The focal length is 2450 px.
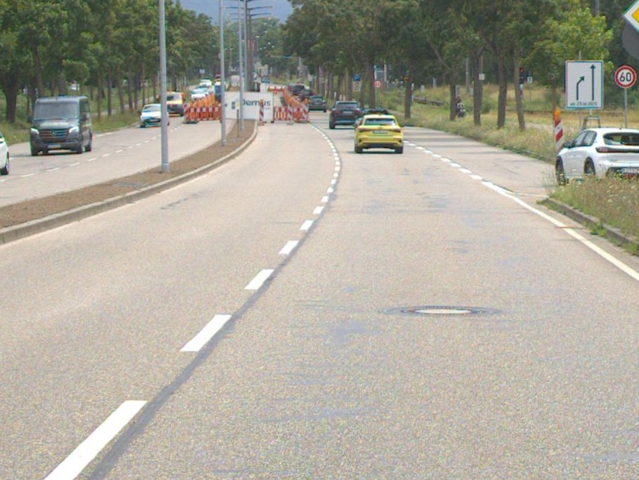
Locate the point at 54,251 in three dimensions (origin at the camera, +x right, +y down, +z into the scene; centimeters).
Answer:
(-299, 13, 2791)

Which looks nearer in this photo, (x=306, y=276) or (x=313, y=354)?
(x=313, y=354)

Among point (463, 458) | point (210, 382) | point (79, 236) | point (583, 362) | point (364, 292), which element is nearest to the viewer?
point (463, 458)

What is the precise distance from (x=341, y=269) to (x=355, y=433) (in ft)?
42.9

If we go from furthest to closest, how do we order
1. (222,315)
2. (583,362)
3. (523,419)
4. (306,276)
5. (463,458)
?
(306,276) > (222,315) > (583,362) > (523,419) > (463,458)

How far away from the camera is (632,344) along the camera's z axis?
16.9 meters

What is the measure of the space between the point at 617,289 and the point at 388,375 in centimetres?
794

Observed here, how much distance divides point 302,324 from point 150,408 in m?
5.45

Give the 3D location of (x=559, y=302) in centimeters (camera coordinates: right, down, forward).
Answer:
(204, 53, 2082)

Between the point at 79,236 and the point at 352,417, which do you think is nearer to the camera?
the point at 352,417

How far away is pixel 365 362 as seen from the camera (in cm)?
1547

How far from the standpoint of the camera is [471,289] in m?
22.3

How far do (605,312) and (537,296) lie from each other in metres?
1.76

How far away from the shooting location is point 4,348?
650 inches

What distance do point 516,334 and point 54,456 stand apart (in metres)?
6.95

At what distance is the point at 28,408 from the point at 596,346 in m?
5.02

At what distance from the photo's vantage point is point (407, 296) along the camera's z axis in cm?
2118

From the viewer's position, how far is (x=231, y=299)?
20900mm

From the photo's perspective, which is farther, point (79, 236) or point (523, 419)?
point (79, 236)

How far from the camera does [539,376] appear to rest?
14654 mm

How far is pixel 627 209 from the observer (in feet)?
112

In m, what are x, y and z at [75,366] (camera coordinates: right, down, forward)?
(-1.50, 0.77, 15.21)

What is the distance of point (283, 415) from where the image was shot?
1274 cm
